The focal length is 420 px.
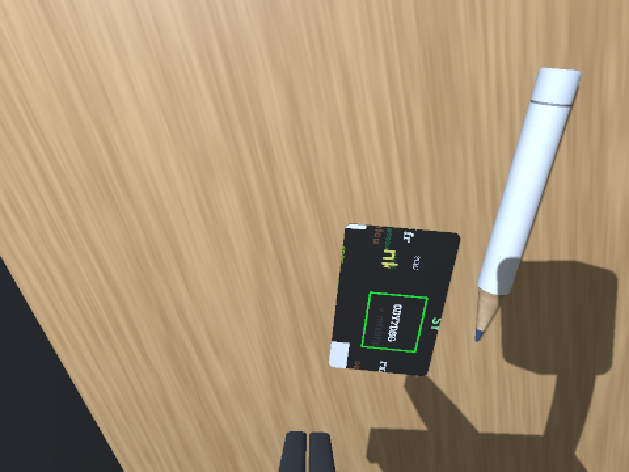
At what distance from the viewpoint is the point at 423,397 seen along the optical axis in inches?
9.49

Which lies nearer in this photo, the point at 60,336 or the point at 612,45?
the point at 612,45

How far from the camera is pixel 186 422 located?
0.849 feet

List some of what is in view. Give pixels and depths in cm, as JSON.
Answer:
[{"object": "card", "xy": [391, 298], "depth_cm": 21.4}, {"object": "marker", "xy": [524, 186], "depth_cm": 17.4}]

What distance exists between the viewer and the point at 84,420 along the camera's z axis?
2.228 ft

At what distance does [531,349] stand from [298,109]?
17.0 centimetres

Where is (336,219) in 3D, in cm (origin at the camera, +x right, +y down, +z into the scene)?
(1.0, -0.8, 19.9)

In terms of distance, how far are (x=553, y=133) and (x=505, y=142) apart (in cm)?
2.0

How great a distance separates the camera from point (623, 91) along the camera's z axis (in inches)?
6.74

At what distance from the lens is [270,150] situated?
7.36 inches

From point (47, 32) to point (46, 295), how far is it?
0.133 metres

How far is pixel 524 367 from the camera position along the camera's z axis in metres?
0.229

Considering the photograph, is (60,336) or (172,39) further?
(60,336)

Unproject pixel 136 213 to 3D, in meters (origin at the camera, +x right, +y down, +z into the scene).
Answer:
(-0.086, -0.011, 0.202)

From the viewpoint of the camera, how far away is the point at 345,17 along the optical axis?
0.539ft

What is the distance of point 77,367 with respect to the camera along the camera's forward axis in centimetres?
24.5

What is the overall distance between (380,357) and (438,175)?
0.338 ft
